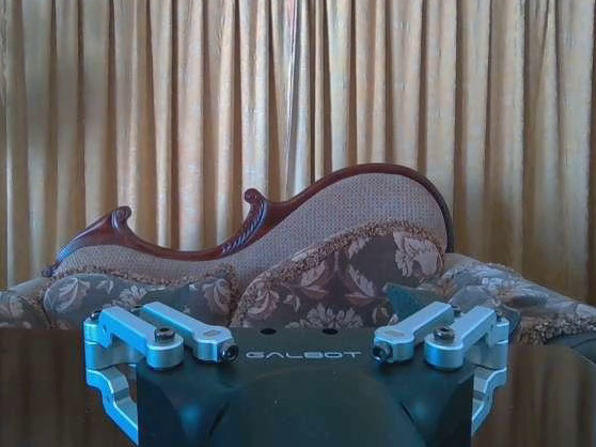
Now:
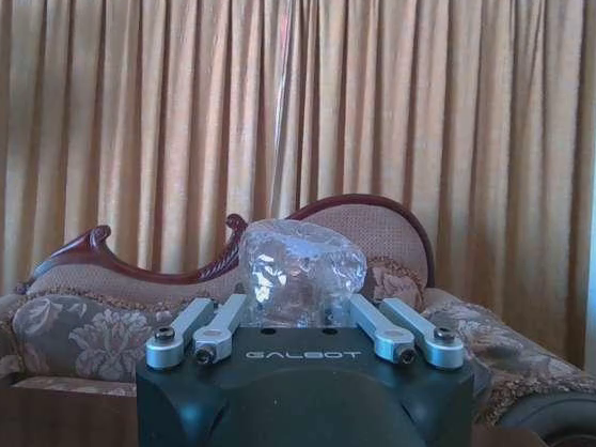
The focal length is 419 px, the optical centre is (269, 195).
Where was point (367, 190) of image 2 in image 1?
[382, 159]
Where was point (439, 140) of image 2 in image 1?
[452, 109]
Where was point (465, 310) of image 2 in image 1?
[486, 269]
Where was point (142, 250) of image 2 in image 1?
[161, 231]
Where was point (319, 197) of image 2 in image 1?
[334, 169]
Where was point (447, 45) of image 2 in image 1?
[456, 12]
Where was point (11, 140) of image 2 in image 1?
[27, 131]
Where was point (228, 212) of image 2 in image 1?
[244, 189]
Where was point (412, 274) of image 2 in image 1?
[432, 237]
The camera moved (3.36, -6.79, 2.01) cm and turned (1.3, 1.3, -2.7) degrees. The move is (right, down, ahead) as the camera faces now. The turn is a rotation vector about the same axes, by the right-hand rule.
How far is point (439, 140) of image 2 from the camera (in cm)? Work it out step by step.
In image 1: (452, 109)
Lens distortion: small
Corrected for the turn = (452, 109) rotated by (-1.3, -1.3, 2.7) degrees = (444, 128)
Disparity in y = 128 - 140 = -12 px
Pixels from centre = 128 - 195 = -67 px
Depth = (focal length * move down - pixels from centre * move ahead) / disparity = (419 * (-6.79) - (-67) * 2.01) / (-12) = (-2845.01 - (-134.67)) / (-12) = -2710.34 / (-12) = 225.9 cm
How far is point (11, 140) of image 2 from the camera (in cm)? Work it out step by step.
In image 1: (27, 131)
Lens distortion: small
Corrected for the turn = (27, 131) rotated by (-1.3, -1.3, 2.7) degrees = (18, 128)
Disparity in y = 128 - 140 = -12 px
Pixels from centre = 128 - 195 = -67 px
Depth = (focal length * move down - pixels from centre * move ahead) / disparity = (419 * (-6.79) - (-67) * 2.01) / (-12) = (-2845.01 - (-134.67)) / (-12) = -2710.34 / (-12) = 225.9 cm
